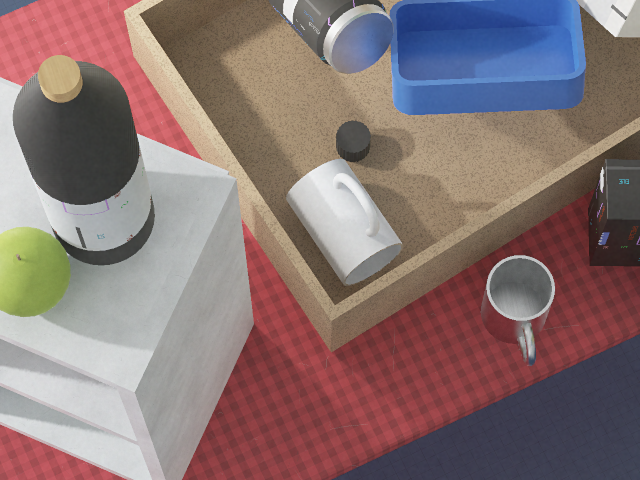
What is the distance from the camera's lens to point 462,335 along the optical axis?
2245mm

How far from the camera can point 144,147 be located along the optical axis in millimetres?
1830

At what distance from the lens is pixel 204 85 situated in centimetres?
233.1

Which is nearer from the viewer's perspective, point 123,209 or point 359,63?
point 123,209

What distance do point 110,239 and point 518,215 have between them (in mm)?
596

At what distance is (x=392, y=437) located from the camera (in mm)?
2211

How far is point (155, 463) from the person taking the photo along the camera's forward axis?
203.5cm

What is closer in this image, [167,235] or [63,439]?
[167,235]

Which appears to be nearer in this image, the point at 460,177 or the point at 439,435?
the point at 460,177

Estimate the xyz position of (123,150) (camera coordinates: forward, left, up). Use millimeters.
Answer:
(1597, 147, 67)

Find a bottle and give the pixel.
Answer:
(85, 160)

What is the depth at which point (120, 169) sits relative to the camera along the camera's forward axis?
161.9cm

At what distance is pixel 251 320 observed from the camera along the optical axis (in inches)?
87.51

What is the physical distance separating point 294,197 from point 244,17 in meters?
0.243

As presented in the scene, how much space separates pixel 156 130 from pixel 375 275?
0.289 meters

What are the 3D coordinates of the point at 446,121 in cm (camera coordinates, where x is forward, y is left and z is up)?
(231.6, -13.7, 12.8)

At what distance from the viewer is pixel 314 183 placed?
7.273 feet

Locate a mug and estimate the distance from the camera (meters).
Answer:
(518, 302), 2.251 meters

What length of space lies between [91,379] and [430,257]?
14.82 inches
